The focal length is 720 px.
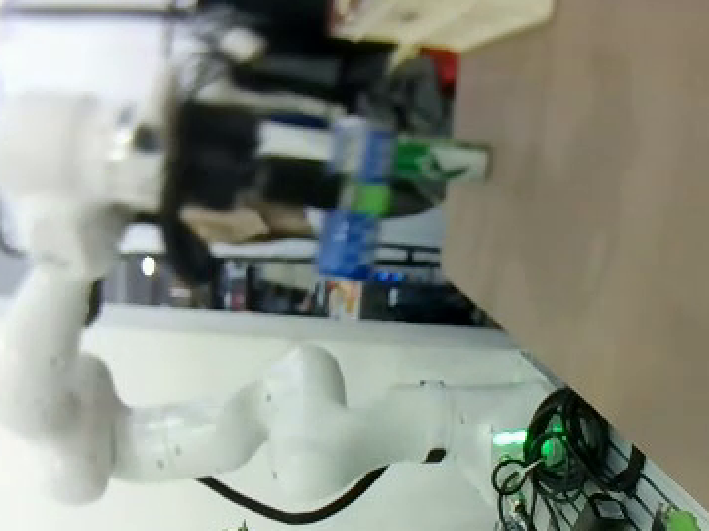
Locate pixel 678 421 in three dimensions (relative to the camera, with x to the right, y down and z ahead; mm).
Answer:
(218, 104, 454)

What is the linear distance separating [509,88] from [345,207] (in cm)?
37.7

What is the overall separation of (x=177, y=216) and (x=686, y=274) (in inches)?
15.55

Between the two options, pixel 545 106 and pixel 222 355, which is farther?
pixel 222 355

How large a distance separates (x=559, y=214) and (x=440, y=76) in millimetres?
977

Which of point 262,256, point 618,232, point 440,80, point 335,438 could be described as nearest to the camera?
point 618,232

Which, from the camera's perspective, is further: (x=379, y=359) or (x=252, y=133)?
(x=379, y=359)

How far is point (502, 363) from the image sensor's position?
2.052 m

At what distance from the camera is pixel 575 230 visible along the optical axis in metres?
0.650

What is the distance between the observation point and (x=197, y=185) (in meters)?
0.595

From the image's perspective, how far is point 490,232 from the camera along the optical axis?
902 millimetres

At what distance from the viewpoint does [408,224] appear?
178.6 centimetres

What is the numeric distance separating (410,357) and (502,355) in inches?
11.83

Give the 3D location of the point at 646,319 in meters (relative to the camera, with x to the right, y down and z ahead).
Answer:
(0.215, 0.039, 0.511)

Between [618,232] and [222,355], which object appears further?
[222,355]

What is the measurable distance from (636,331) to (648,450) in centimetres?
9.1

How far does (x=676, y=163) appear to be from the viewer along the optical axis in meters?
0.481

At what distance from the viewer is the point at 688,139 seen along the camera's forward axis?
46.6cm

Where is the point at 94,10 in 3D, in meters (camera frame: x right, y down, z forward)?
(-0.808, -0.783, 2.075)

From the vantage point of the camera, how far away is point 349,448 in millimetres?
873

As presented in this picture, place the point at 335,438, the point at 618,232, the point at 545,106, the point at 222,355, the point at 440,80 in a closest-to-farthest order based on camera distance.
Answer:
the point at 618,232 → the point at 545,106 → the point at 335,438 → the point at 440,80 → the point at 222,355

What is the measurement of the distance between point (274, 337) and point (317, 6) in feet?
2.674

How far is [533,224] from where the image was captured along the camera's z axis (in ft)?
2.488
